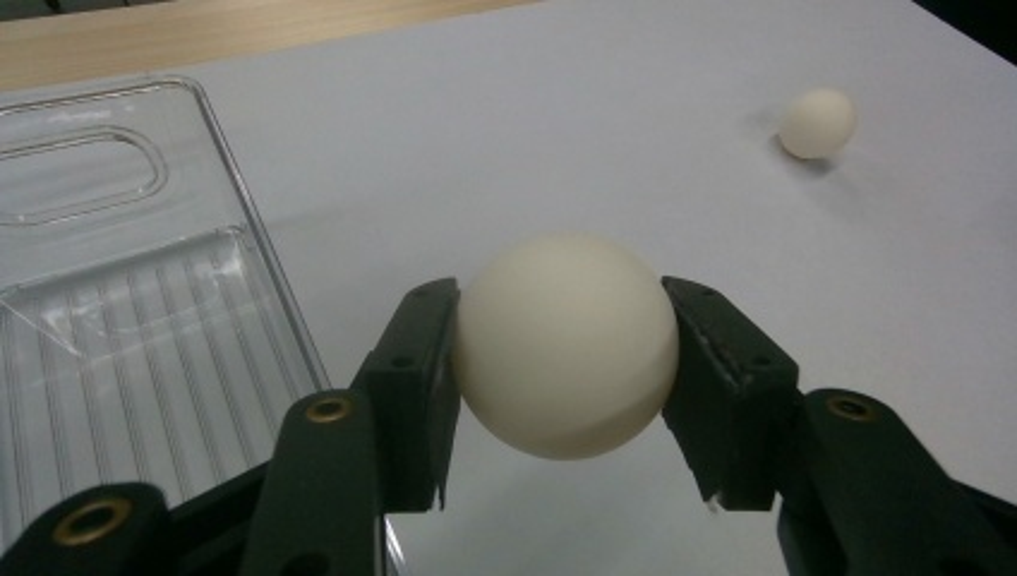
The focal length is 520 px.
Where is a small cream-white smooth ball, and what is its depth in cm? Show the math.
Position in the image: (821, 118)
Opposite edges: (795, 101), (841, 147)
Size in the image = sqrt((841 - 795)^2 + (147 - 101)^2) = 65 px
True size: about 3.7 cm
Depth = focal length * true size / size in the image = 520 * 3.7 / 65 = 29.6 cm
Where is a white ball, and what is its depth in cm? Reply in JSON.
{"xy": [567, 327], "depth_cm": 7.0}
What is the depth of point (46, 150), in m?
0.16
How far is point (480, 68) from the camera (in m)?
0.32
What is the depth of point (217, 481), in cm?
17.2
